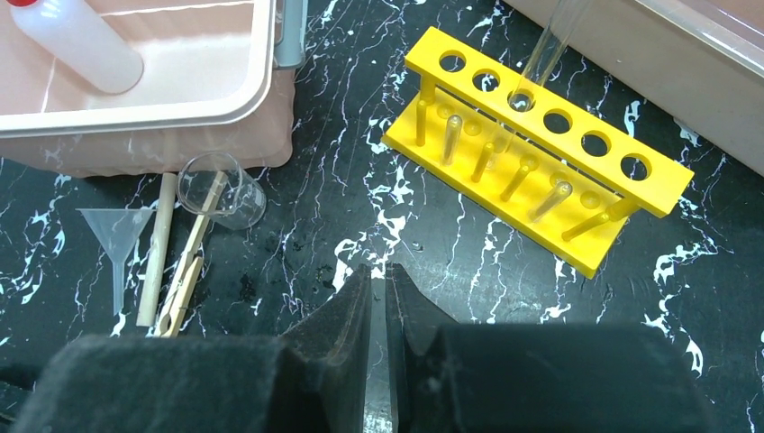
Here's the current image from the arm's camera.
Suppose the fingertips of the gripper sit at the origin. Along the camera axes, x right, y down, z forward, where is the grey handle, in cm?
[-5.9, -14.3, 13.2]
In cm, how far is the white squeeze bottle from the fingertips along x, y and z, given camera axes x right, y down, z forward? Positive values mean it lies in that axis's positive direction from the fingertips.
[-28.6, -19.7, 20.9]
